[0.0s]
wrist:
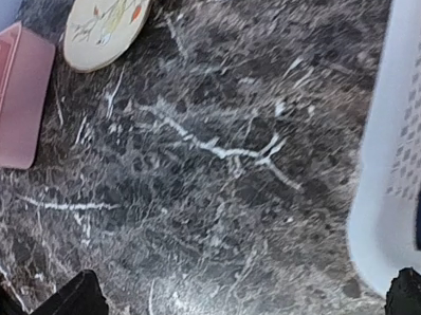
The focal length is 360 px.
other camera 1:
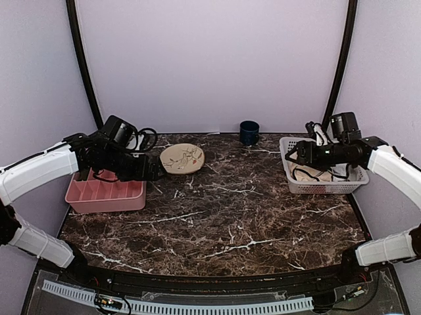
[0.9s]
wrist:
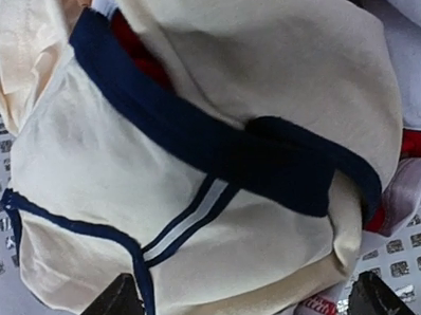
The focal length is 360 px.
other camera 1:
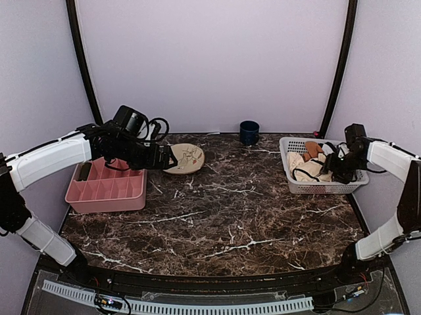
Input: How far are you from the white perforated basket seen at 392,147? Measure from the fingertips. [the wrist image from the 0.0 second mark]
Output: Roughly 12.0 centimetres.
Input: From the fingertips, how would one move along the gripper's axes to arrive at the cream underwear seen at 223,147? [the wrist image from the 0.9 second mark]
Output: Should be 0.6 centimetres to the left, 4.3 centimetres up and 1.7 centimetres forward.
